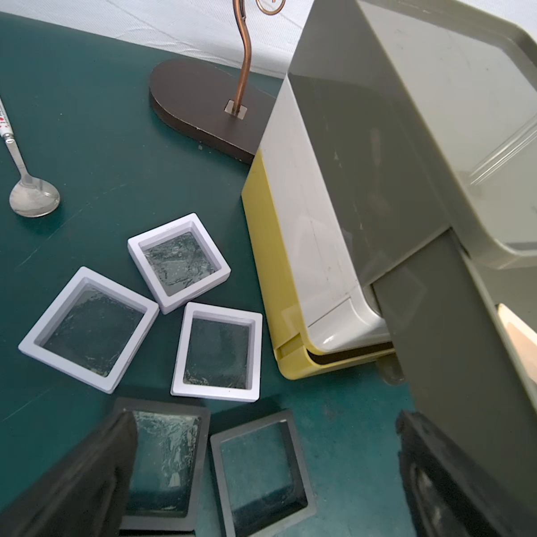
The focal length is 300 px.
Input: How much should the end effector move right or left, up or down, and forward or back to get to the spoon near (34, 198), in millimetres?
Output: 199 mm left, 17 mm up and 189 mm forward
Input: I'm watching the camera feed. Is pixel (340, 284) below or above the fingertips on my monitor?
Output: above
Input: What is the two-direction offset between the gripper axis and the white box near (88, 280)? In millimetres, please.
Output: 144 mm left and 34 mm down
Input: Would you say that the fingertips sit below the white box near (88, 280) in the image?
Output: yes
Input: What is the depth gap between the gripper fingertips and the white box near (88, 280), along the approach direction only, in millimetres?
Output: 147 mm
